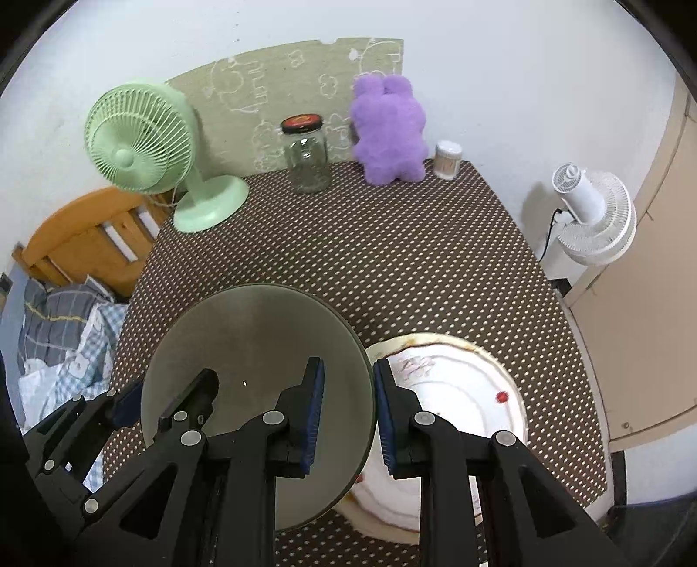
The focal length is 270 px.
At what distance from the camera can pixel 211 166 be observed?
0.497 m

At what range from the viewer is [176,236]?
1.435ft

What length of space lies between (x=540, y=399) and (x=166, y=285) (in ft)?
1.852

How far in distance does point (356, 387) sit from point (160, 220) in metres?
0.682

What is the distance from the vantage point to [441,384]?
24.3 centimetres

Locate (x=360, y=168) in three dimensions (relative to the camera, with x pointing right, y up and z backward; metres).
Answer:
(0.028, 0.267, -0.510)

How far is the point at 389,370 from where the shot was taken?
0.109m

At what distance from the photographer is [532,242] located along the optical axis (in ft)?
2.671

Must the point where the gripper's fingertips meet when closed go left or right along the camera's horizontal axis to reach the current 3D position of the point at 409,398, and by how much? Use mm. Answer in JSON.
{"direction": "right", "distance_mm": 22}

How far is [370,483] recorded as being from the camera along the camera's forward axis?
0.614 ft

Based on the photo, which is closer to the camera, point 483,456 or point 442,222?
point 483,456

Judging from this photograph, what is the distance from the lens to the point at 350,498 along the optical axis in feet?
0.584

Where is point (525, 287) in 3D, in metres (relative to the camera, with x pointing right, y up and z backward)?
(0.263, 0.015, -0.333)

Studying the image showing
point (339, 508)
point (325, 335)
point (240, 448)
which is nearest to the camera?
point (240, 448)

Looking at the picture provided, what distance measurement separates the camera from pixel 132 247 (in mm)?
605

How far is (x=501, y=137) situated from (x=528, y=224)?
1.245 feet

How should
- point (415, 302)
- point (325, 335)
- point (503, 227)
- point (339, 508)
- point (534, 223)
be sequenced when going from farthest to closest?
point (534, 223), point (503, 227), point (415, 302), point (339, 508), point (325, 335)

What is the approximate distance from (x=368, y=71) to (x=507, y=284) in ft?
1.470

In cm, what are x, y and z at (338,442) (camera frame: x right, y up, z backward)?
(-0.4, -6.5, -10.9)

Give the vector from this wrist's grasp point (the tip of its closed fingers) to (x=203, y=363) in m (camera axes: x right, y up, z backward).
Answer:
(-0.086, -0.003, -0.012)

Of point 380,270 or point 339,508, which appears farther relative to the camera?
point 380,270

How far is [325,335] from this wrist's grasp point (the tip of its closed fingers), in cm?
2.1

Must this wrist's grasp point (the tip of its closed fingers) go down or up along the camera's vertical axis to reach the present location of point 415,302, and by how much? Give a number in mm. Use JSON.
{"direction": "up", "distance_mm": 30}

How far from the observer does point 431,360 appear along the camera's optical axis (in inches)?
9.50

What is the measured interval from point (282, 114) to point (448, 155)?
333 millimetres

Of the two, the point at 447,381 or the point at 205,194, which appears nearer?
the point at 447,381

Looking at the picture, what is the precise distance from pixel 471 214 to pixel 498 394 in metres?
0.325
